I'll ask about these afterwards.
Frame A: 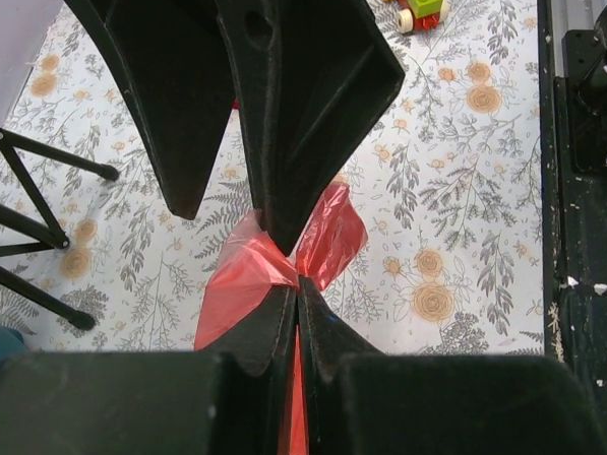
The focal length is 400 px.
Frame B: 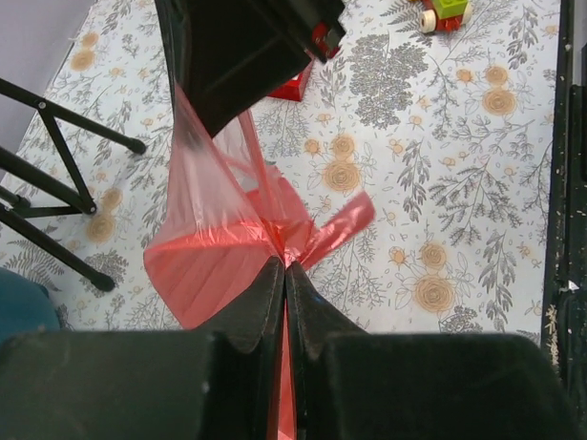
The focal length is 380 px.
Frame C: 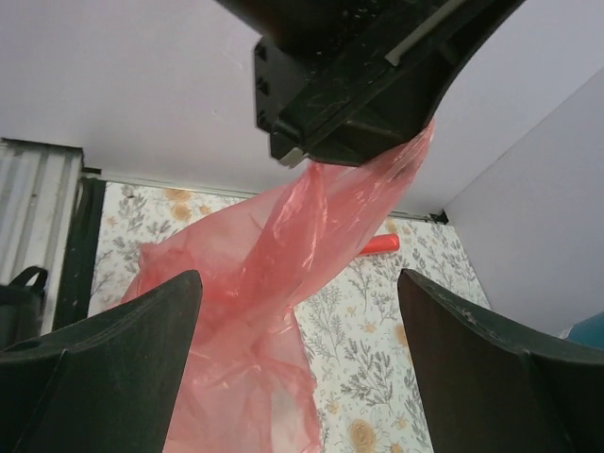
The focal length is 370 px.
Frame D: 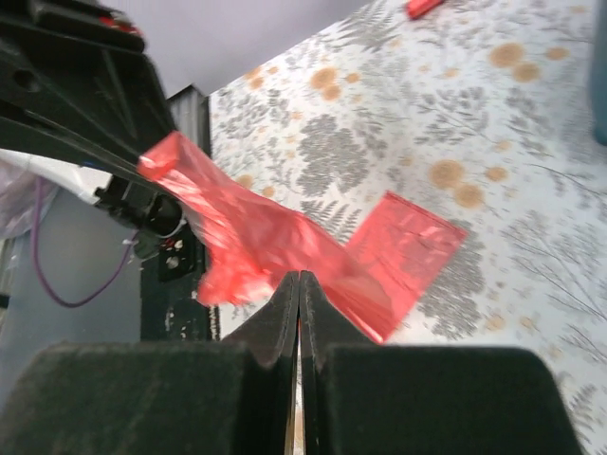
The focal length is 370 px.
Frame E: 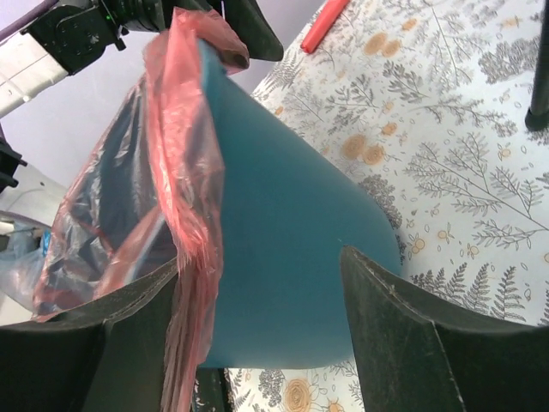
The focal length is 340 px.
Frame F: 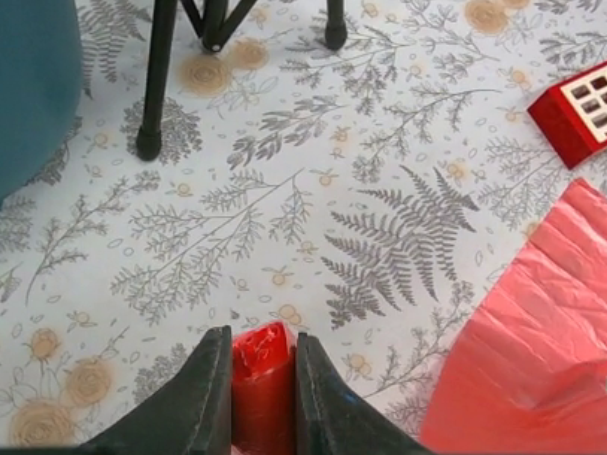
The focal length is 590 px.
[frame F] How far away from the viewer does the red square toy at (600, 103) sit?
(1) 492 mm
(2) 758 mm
(1)
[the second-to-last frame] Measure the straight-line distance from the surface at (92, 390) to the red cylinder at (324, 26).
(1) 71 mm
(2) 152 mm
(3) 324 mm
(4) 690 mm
(4)
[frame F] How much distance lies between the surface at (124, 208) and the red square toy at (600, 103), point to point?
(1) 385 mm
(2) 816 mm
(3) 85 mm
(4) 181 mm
(1)
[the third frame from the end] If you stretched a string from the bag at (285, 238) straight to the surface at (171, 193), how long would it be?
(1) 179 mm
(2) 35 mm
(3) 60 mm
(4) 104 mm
(3)
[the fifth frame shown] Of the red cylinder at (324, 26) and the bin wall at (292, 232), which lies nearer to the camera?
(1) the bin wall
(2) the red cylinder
(1)
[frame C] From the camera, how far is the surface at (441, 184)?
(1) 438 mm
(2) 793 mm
(2)
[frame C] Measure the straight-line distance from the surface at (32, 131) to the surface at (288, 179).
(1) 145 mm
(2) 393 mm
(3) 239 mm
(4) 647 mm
(2)
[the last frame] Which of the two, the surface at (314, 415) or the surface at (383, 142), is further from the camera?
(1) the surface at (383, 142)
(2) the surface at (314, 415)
(1)
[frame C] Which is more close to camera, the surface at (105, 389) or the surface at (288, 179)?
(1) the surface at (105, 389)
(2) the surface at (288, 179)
(1)
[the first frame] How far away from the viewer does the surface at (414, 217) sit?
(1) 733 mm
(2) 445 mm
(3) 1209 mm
(2)
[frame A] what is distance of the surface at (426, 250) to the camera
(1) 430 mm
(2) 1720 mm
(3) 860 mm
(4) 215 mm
(1)
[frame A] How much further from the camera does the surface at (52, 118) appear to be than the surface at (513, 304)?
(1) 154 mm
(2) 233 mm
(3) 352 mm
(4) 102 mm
(1)
